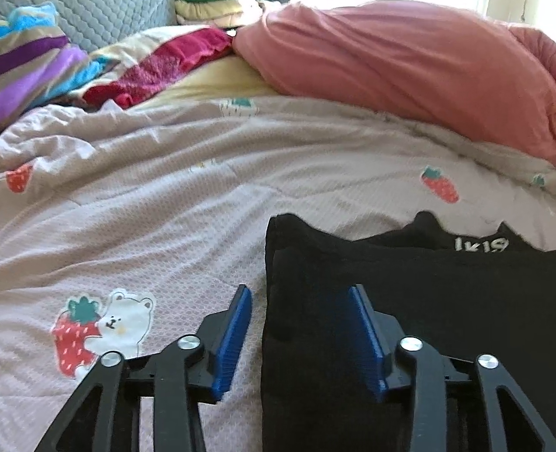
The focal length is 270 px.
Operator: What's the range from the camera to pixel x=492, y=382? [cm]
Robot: About 4.8 centimetres
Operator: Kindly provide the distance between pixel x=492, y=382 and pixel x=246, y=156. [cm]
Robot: About 30.0 centimetres
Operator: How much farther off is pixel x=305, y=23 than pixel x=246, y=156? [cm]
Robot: About 9.9 centimetres
